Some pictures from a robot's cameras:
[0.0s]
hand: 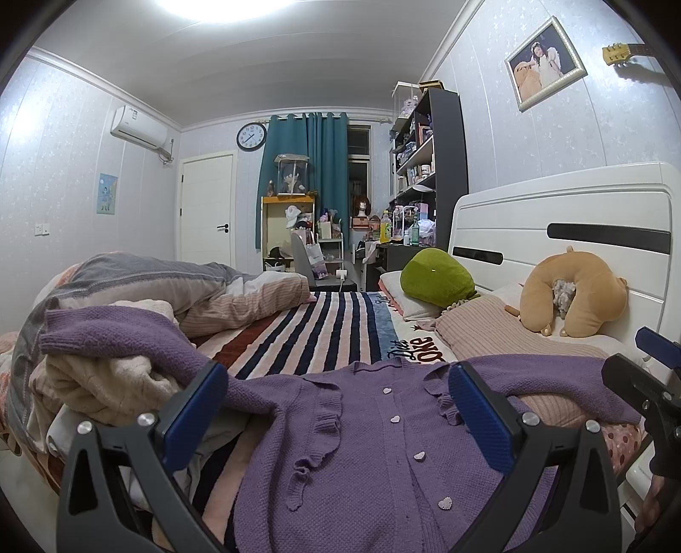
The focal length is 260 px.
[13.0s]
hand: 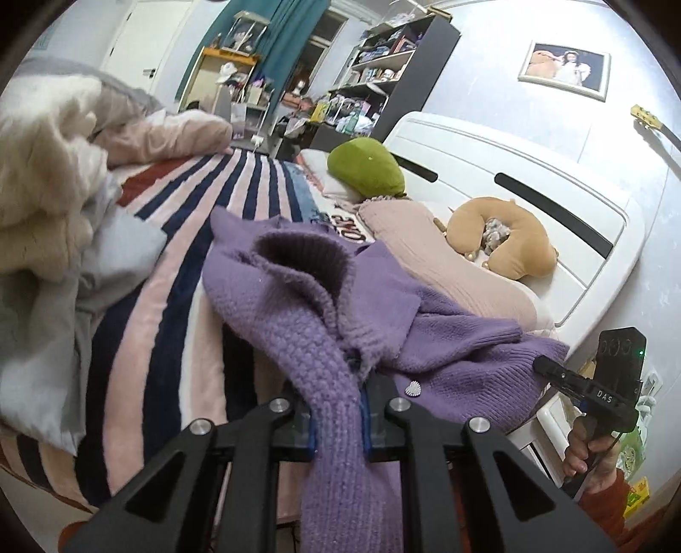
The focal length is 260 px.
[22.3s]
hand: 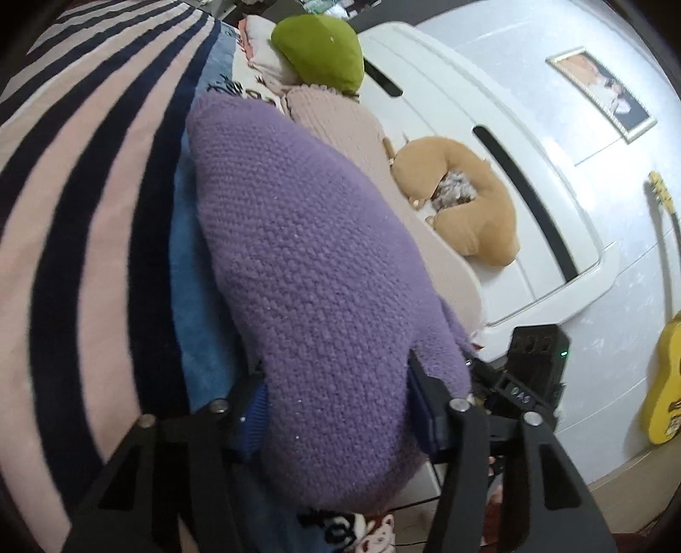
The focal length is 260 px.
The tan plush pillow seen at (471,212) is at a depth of 0.548 m.
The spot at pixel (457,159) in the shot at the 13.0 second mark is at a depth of 0.999 m.
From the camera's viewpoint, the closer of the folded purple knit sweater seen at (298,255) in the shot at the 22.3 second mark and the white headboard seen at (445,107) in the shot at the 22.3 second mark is the folded purple knit sweater.
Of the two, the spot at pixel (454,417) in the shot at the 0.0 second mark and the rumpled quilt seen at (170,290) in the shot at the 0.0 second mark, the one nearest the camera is the spot at pixel (454,417) in the shot at the 0.0 second mark.
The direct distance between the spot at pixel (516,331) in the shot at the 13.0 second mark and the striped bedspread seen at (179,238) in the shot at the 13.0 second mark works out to 0.494 m.
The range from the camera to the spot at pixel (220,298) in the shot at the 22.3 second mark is 0.158 m.
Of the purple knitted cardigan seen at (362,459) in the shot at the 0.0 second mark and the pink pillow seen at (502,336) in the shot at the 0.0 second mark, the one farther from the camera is the pink pillow.
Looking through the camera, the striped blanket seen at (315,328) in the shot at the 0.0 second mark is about 0.979 m away.
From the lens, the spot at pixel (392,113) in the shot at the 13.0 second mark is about 1.417 m away.
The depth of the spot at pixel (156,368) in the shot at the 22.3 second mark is 0.109 m.
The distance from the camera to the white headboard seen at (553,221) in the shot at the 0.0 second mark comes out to 0.687 m.
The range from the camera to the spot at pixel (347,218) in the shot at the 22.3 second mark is 0.114 m.
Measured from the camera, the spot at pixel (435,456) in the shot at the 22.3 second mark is 0.066 m away.
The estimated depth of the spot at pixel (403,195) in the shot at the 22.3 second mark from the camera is 0.561 m.
